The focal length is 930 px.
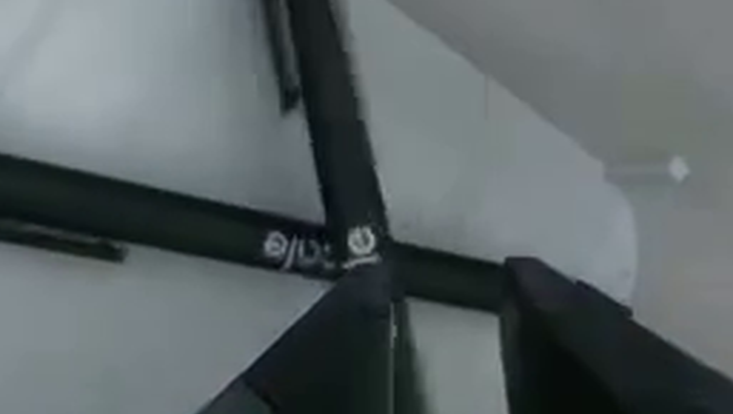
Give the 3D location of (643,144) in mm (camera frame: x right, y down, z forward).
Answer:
(55, -13, 185)

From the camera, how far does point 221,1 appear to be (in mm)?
164

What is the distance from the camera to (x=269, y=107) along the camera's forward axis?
168mm

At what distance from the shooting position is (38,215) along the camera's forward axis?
144mm

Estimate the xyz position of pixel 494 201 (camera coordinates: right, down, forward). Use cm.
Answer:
(2.6, -0.1, 18.9)

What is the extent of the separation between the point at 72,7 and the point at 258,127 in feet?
0.125

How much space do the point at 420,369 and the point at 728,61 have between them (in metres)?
0.080

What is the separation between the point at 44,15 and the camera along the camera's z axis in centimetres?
15.1

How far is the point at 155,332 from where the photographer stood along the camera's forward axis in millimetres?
159

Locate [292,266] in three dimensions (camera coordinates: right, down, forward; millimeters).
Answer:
(-13, 10, 161)

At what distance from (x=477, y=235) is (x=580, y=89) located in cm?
3.6

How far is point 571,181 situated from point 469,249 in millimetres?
28

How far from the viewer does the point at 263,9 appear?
167 millimetres

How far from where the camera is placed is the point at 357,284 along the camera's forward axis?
0.101 m

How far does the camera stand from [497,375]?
0.190 meters

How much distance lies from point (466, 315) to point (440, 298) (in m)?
0.013

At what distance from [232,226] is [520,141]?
0.221ft

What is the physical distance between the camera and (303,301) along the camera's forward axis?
0.171 m
